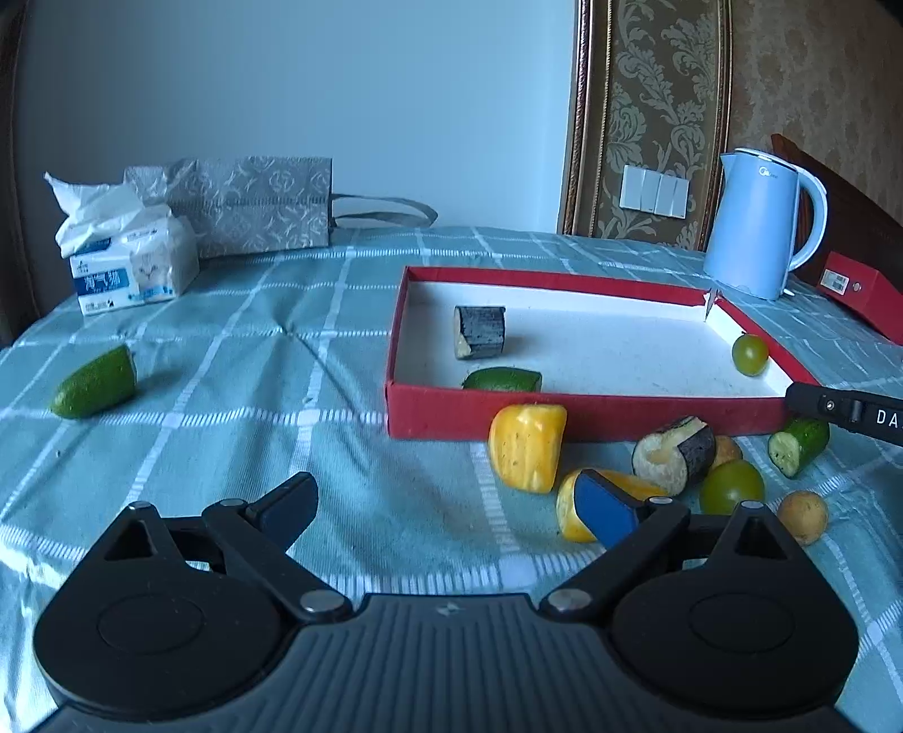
1. Seen from the camera, which direction should I sweep my arm to get from the eggplant chunk at column 480, row 332 over to the blue kettle at column 759, row 222: right or left? Format: JSON
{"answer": "right"}
2. If the photo were flipped upside down, which of the blue kettle at column 759, row 222 or the green tomato at column 749, row 353 would end up nearer the top edge? Format: JSON
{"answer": "the green tomato"}
3. If the wrist camera were aimed at the tissue pack at column 127, row 265, which way should it pan to aim at the eggplant chunk at column 480, row 332, right or left? Format: JSON
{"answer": "right"}
4. Nudging the grey paper bag at column 248, row 205 so it sits nearer the image's vertical centre line means moving it which way, left or right? Format: JSON
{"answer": "right"}
5. In photo terms, if a rope tied to the grey paper bag at column 248, row 205 is pulled leftwards, does the grey paper bag at column 248, row 205 move toward the centre or away from the centre? Format: JSON
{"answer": "away from the centre"}
